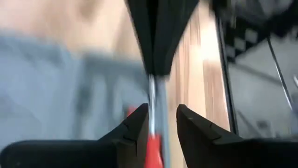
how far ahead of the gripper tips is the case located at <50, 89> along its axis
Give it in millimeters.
Still 53 mm.
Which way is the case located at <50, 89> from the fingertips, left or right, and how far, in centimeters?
11.7 cm left to line up with the case located at <50, 89>.
